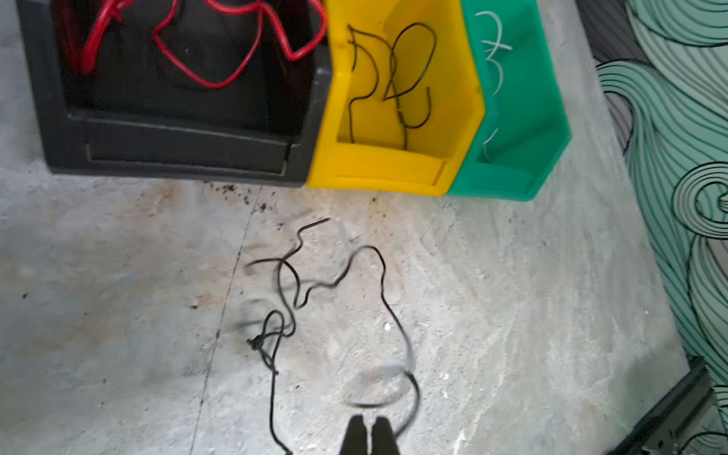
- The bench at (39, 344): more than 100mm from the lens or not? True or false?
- True.
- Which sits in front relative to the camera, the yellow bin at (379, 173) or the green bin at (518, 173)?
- Comparing how far the yellow bin at (379, 173) and the green bin at (518, 173) are from the camera, the nearer is the yellow bin.
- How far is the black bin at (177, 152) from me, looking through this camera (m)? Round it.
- The camera is separated from the black bin at (177, 152) by 0.17m.
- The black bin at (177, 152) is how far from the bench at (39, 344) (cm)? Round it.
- The estimated distance from the black bin at (177, 152) to the bench at (39, 344) is 10cm.
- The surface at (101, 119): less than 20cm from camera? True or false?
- True.
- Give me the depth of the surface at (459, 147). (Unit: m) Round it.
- In camera coordinates, the surface at (459, 147) has a depth of 0.25m.
